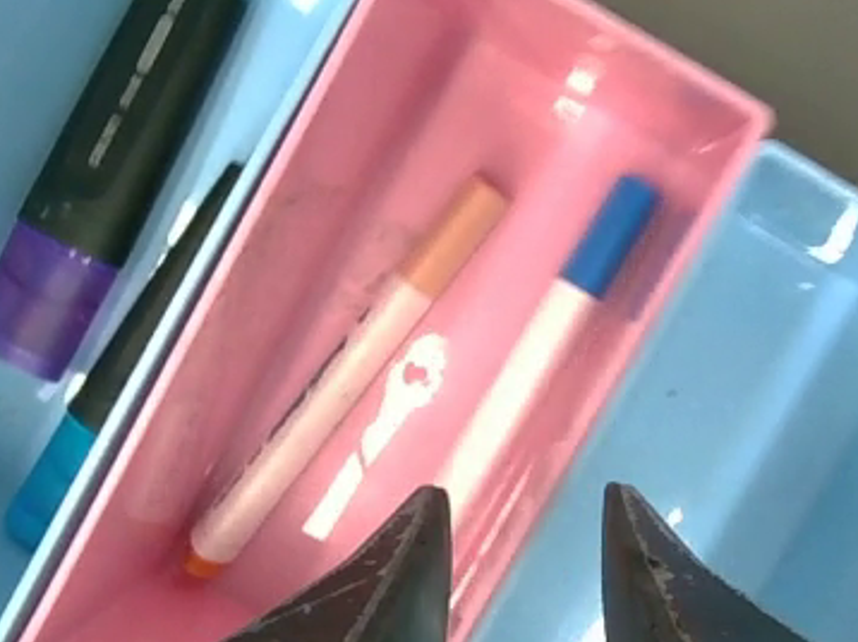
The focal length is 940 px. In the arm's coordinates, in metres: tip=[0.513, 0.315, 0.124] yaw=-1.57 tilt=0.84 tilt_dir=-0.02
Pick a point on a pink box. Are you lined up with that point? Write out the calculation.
Pink box: pixel (480, 61)
Where the gripper would land, going straight down: (522, 473)
Offset right in the image ≈ -0.010 m
Offset up in the image ≈ 0.095 m
Image right, in the arm's axes = (cos(yaw), sin(yaw)) = (cos(-1.57), sin(-1.57)) = (0.001, -1.000)
Image up, in the arm's axes = (-sin(yaw), cos(yaw)) = (1.000, 0.001)
Move = offset right × image right + offset up × image up = -0.010 × (0.001, -1.000) + 0.095 × (1.000, 0.001) = (0.095, 0.010) m
Goal = tip + move = (0.513, 0.315) + (0.095, 0.010) = (0.608, 0.325) m
Distance to move = √(0.095² + 0.010²) = 0.096 m
Lined up (within 0.02 m)? 0.096 ≥ 0.02, so no
